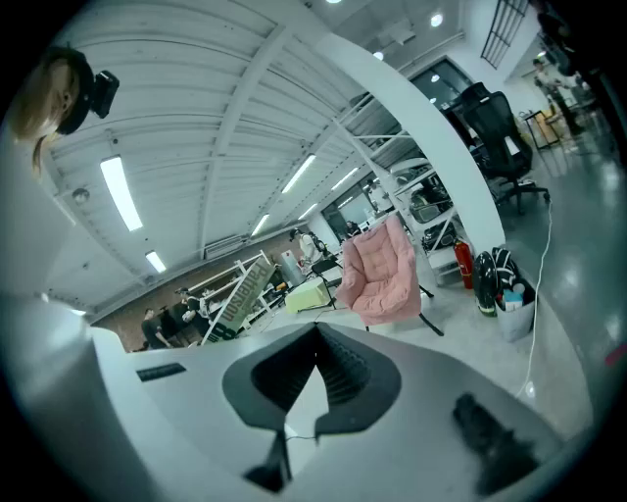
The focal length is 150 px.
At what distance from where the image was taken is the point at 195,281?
399.1cm

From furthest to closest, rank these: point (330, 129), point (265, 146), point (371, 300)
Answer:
point (330, 129) → point (265, 146) → point (371, 300)

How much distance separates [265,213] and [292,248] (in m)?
2.286

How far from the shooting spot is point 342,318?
6.184 ft

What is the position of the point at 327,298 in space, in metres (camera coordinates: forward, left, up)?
(2.382, -0.202, -0.798)

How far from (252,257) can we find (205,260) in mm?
1682

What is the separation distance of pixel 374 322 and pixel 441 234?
3.236 ft

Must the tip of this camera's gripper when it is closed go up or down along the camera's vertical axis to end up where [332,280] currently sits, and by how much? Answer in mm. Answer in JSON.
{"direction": "down", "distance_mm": 422}

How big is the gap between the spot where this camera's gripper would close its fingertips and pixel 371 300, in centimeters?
105.3

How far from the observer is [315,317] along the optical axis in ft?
7.832

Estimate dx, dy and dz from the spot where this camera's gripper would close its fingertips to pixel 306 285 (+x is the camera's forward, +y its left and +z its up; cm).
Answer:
(272.8, 17.6, -63.7)

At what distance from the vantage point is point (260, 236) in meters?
5.518

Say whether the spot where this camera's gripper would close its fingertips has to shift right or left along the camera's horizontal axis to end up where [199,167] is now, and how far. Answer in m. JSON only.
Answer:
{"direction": "left", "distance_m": 1.756}

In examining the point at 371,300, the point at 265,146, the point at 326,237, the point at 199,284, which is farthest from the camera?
the point at 326,237

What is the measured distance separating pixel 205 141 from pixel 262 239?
4.239m

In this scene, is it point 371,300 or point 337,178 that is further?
point 337,178

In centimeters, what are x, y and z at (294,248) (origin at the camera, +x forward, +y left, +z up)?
(628.9, 90.5, 8.1)

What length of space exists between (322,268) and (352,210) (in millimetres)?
4129

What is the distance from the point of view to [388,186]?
1.227m

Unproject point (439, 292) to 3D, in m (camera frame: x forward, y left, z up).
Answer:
(1.175, -1.213, -0.414)

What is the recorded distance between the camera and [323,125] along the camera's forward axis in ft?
7.982

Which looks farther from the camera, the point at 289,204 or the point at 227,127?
the point at 289,204

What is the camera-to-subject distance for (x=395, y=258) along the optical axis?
3.927ft

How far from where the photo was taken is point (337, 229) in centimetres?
584.7

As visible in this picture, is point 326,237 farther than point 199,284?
Yes

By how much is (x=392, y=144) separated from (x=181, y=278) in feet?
19.873

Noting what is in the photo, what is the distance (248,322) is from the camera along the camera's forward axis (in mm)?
4047
